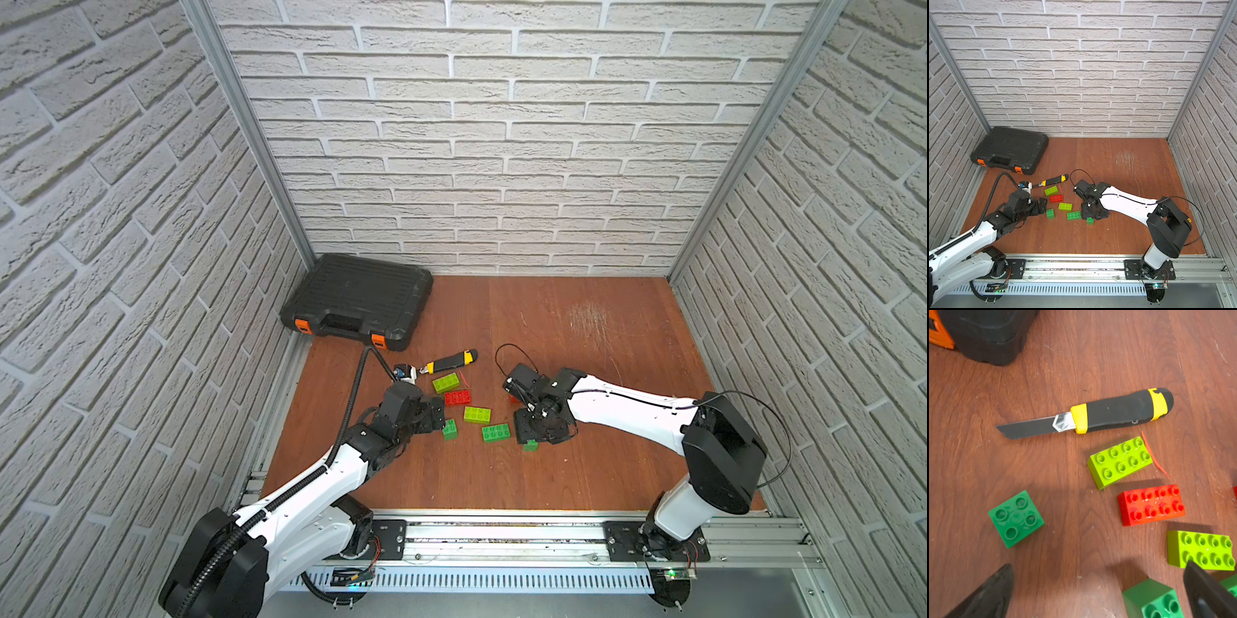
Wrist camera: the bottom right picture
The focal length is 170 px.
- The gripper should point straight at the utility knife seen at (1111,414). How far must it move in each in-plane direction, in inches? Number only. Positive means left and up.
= -0.5, 2.0
